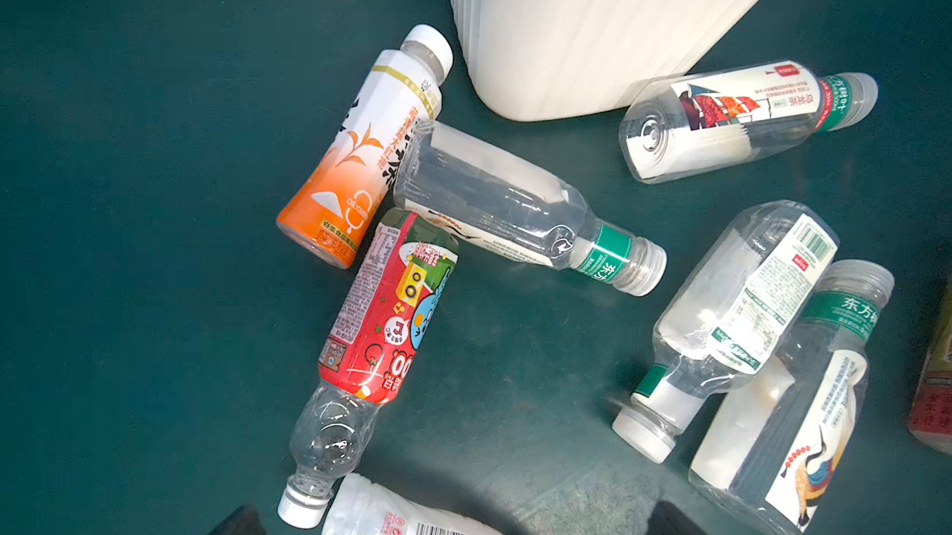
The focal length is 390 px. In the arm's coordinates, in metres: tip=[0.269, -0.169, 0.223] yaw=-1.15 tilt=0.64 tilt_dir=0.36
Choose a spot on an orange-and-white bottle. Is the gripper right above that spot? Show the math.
Orange-and-white bottle: at (327, 215)
Spot straight below the gripper: (436, 414)
Gap right in the image ≈ -0.077 m
Gap up in the image ≈ 0.130 m
Image right, in the arm's axes = (cos(yaw), sin(yaw)) = (cos(-1.15), sin(-1.15)) = (0.408, -0.913)
Image up, in the arm's axes = (-sin(yaw), cos(yaw)) = (0.913, 0.408)
Move = gap right · image right + gap up · image up = -0.077 · (0.408, -0.913) + 0.130 · (0.913, 0.408) = (0.087, 0.123) m
New position = tip + move = (0.269, -0.169) + (0.087, 0.123) = (0.356, -0.046) m
Length of the move = √(0.087² + 0.123²) = 0.151 m
Lined up (within 0.02 m)? 0.151 ≥ 0.02, so no
